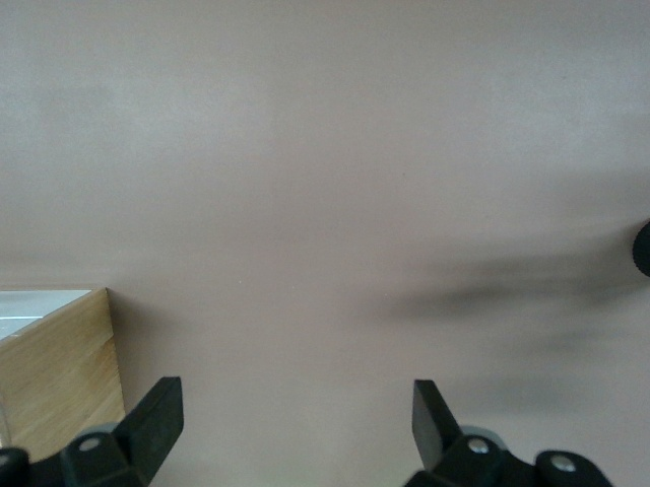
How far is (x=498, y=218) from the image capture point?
51.7cm

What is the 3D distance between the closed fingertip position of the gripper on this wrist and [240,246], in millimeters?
384

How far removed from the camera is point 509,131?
490mm

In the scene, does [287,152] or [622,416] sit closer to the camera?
[287,152]

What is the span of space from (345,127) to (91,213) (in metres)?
0.354

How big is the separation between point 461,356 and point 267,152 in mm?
392

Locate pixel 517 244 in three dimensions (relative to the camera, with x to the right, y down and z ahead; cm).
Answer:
(25.5, -0.2, 52.6)

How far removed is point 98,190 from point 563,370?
69.5 centimetres

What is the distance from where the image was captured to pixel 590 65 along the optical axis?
47.4cm

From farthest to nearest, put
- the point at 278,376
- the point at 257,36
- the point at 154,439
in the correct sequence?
1. the point at 278,376
2. the point at 257,36
3. the point at 154,439

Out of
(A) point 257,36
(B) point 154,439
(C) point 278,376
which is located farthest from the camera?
(C) point 278,376

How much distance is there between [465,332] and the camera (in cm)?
55.5

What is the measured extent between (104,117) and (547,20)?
55.6 centimetres

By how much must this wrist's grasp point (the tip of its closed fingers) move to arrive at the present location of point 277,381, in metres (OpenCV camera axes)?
(-0.062, 0.141, 0.411)

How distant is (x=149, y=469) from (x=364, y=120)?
0.442m

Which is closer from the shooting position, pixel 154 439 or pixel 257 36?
pixel 154 439

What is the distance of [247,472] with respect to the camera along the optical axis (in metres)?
0.610

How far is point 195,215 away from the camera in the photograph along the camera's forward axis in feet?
1.701

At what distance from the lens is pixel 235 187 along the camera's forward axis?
508mm

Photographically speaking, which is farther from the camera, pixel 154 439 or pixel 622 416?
pixel 622 416

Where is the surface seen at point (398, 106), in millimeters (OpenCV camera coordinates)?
(88, -172, 484)

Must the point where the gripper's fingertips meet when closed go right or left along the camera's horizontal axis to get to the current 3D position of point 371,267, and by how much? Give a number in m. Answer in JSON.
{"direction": "right", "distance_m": 0.070}

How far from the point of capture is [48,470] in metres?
0.103

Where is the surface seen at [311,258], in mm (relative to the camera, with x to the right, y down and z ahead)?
(-22, 18, 531)

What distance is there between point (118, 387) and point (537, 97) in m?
0.697

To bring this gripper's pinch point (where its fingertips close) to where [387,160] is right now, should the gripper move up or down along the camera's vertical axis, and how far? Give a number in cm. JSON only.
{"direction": "up", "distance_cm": 16.7}

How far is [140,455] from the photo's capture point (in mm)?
118
